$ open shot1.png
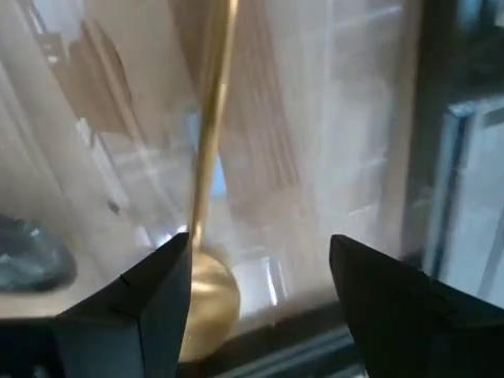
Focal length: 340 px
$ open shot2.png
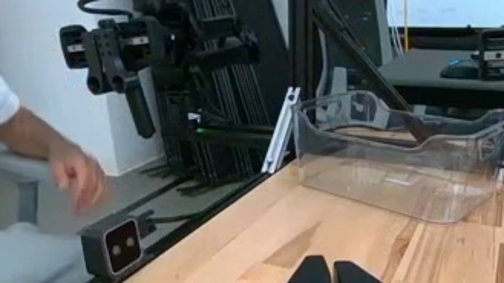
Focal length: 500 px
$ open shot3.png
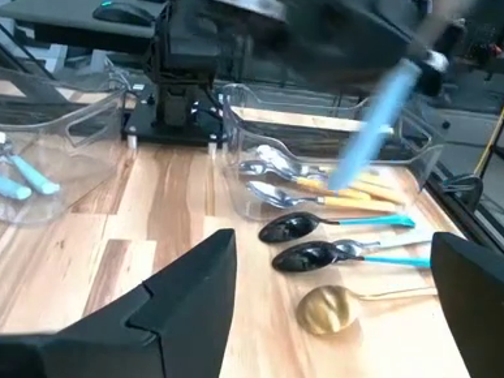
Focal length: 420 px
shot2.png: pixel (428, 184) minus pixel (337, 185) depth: -9.0 centimetres
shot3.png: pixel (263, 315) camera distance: 36.0 centimetres
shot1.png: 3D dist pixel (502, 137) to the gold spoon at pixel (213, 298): 18.8 centimetres
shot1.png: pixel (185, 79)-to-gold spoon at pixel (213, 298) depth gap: 6.0 centimetres
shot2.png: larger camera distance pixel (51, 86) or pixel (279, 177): Pixel (51, 86)
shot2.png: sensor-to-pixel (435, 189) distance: 52.9 centimetres
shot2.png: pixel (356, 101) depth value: 73.6 centimetres
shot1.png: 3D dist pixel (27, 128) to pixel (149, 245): 7.1 centimetres
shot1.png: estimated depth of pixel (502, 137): 19.9 centimetres
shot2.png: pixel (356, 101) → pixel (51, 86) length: 277.4 centimetres
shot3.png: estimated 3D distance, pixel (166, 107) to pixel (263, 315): 35.5 centimetres
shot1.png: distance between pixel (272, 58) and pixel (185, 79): 3.4 centimetres
